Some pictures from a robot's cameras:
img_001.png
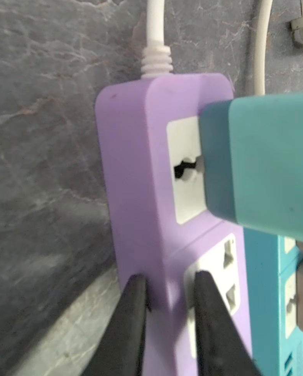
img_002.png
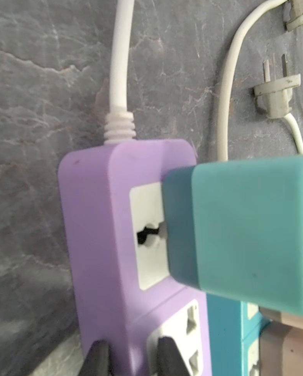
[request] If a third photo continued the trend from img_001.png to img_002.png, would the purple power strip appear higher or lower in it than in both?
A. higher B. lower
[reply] B
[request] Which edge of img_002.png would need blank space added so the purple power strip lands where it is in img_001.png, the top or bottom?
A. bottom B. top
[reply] A
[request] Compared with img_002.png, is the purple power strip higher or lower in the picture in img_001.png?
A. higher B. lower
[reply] A
